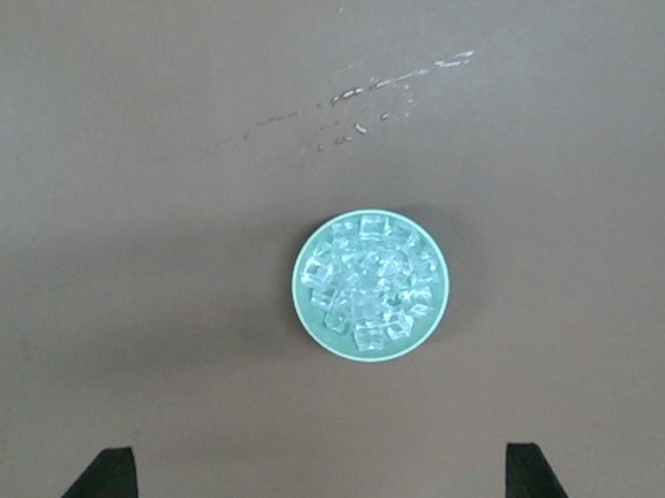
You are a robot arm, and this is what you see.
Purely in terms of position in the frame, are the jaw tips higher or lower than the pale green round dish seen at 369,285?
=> Lower
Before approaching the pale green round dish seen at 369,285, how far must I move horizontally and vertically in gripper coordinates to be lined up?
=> Right: 2.1 cm; down: 3.6 cm
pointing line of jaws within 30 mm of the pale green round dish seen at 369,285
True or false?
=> False
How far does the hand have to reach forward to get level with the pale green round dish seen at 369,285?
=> 39.2 cm
